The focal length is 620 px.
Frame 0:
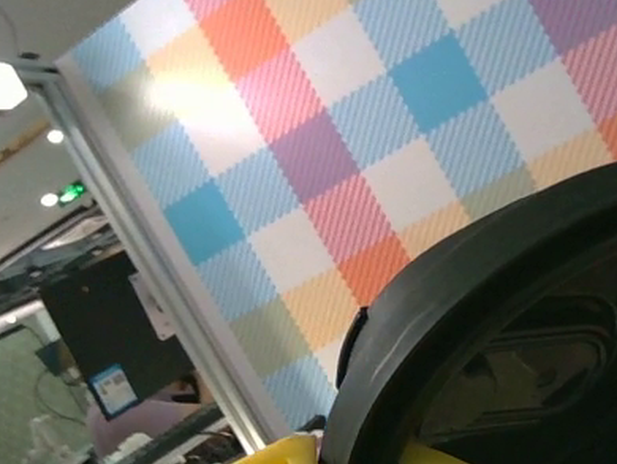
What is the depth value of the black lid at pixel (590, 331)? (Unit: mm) 109 mm
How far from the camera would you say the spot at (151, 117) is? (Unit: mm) 829 mm
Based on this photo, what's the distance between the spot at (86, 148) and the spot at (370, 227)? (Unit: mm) 390 mm
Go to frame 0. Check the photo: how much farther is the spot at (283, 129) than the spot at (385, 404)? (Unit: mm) 712 mm
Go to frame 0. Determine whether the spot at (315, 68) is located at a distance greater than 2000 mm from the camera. No
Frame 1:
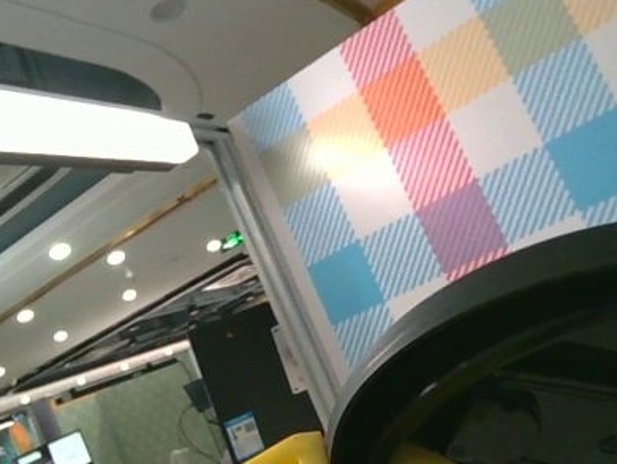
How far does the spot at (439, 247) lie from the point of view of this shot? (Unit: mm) 772 mm
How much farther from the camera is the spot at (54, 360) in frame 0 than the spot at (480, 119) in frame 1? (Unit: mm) 2870 mm
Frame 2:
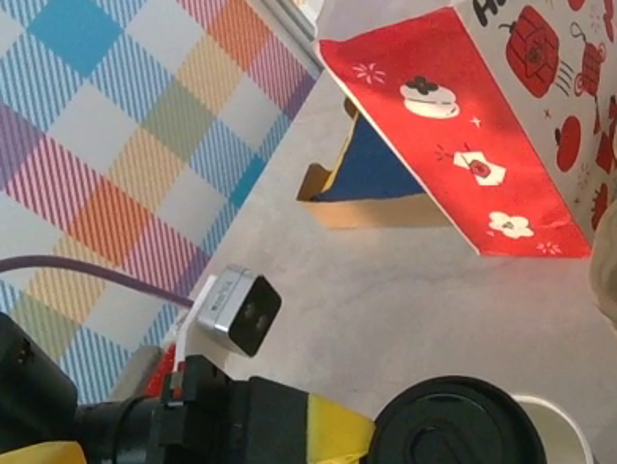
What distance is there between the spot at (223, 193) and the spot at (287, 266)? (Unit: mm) 256 mm
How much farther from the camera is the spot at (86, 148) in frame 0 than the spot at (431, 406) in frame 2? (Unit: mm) 545 mm
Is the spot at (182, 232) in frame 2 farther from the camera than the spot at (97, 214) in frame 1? No
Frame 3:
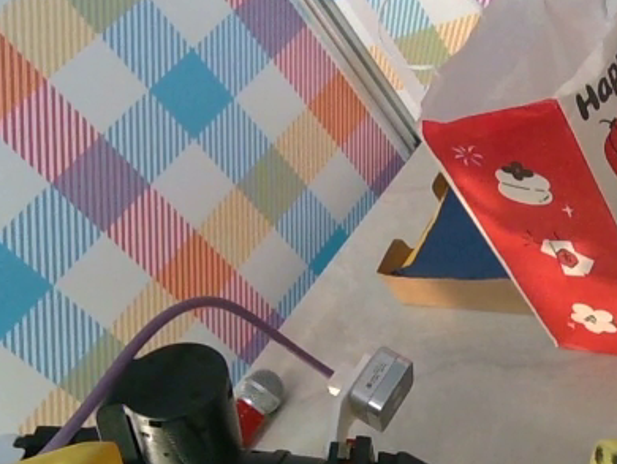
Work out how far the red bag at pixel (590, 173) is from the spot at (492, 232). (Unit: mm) 112 mm
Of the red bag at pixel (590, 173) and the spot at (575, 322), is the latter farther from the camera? Yes
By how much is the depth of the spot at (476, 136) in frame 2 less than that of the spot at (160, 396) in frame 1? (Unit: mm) 3437 mm
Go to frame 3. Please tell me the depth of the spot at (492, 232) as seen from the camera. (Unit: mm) 470 mm
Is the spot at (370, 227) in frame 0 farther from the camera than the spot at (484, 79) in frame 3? Yes
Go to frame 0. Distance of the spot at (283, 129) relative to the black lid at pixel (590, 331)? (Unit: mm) 698 mm
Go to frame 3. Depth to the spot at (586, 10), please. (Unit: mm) 465 mm
